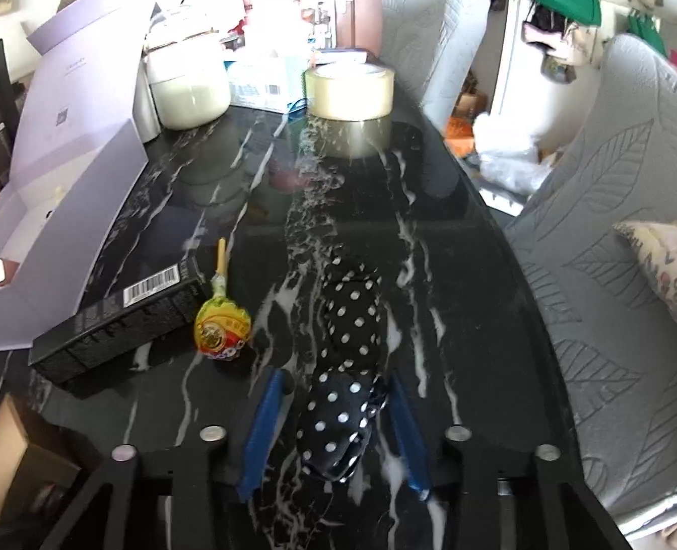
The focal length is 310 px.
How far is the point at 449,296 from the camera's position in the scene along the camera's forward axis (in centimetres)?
15.6

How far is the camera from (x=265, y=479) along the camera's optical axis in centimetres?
9.9

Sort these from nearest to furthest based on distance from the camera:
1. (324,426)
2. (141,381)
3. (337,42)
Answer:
(324,426) < (141,381) < (337,42)

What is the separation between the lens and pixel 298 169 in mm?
240

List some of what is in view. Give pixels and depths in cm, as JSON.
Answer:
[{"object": "white pot", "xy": [189, 91], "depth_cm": 28.5}, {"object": "black polka-dot cloth", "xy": [349, 361], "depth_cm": 10.8}, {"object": "lollipop", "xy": [221, 324], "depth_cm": 11.9}, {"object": "tape roll", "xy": [349, 89], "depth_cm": 28.7}]

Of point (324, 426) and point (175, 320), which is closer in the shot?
point (324, 426)

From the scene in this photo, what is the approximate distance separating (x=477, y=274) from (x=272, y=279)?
11.6cm

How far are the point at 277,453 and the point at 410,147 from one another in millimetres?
266

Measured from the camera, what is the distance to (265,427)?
83mm

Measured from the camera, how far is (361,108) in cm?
30.3

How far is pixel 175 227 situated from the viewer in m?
0.200

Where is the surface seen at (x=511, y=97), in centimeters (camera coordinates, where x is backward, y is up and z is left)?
(-140.0, 106.2, -101.5)

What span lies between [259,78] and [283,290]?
0.980 ft

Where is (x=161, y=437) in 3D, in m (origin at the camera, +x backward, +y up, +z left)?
(-0.108, -0.071, 0.079)

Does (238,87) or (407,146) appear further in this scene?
(238,87)

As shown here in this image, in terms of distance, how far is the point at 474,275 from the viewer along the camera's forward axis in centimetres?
16.6

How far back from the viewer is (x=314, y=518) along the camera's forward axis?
8.9 cm

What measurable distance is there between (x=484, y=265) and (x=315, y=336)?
0.108 m
